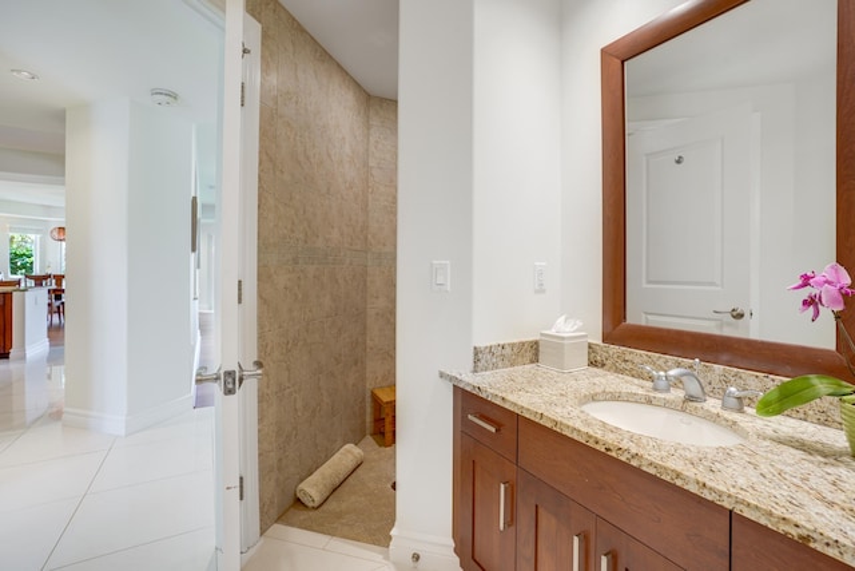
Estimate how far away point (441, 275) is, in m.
1.550
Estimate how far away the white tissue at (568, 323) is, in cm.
156.7
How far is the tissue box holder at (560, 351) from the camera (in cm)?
152.7
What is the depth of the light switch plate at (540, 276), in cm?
167.6
